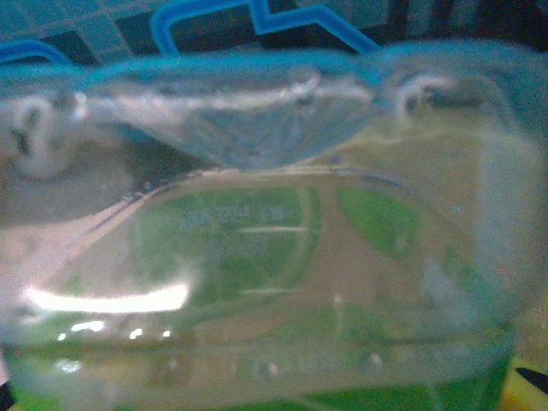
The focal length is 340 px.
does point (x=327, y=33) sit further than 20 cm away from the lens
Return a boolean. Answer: true
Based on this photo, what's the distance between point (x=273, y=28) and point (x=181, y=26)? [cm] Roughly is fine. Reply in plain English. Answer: The distance is about 9 cm.
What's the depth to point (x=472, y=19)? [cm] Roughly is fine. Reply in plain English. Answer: That's 33 cm.
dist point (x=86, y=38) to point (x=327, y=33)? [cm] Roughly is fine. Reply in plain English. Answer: Roughly 24 cm.
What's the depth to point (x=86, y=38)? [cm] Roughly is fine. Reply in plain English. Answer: Around 33 cm.
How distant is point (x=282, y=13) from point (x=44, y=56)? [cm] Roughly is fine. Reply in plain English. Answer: Looks like 25 cm.
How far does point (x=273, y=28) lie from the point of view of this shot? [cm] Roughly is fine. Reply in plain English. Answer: I'd estimate 34 cm.
